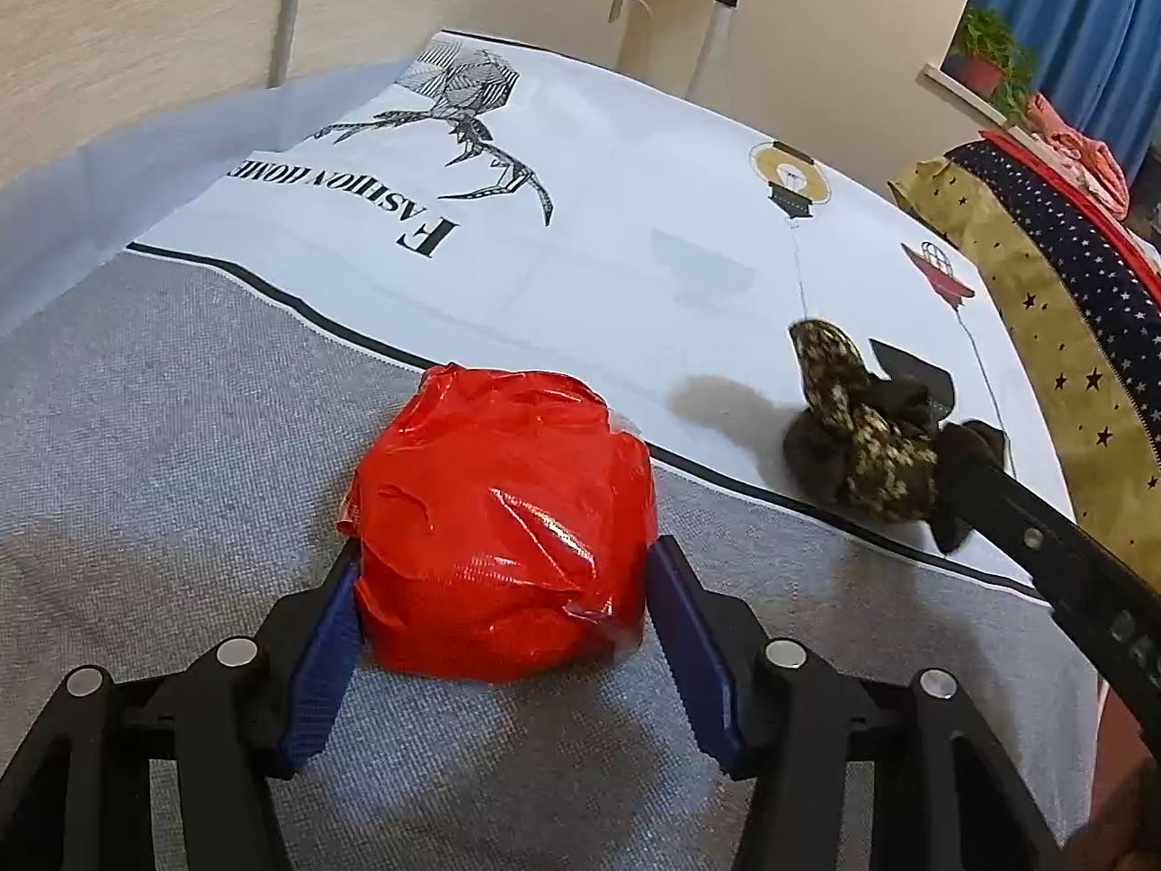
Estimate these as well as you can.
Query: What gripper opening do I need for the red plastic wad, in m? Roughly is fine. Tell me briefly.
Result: Maybe 0.07 m.
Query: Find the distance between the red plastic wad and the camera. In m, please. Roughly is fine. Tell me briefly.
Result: 0.10 m, roughly.
